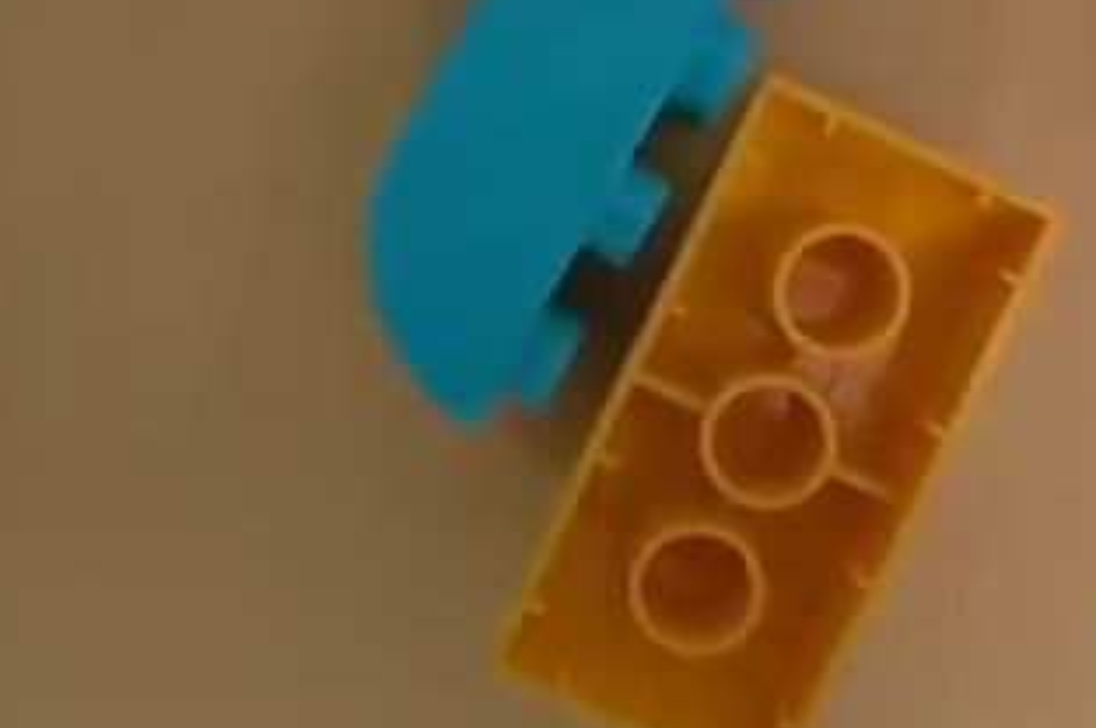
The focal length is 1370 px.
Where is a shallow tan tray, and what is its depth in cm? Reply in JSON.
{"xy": [162, 379], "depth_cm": 15.8}
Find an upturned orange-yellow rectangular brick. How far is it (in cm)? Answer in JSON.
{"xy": [772, 446], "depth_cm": 13.8}
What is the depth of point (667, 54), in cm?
12.3
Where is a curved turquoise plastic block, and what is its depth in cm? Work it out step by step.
Location: (562, 99)
Edge pixels: (468, 12), (661, 120)
Span in pixels = √((661 - 468)² + (120 - 12)²) = 221 px
Physical span ≈ 2.0 cm
Distance from the camera = focal length · physical span / span in pixels = 1370 · 2.0 / 221 = 12.4 cm
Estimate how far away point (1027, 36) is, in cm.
15.3
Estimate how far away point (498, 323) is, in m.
0.126
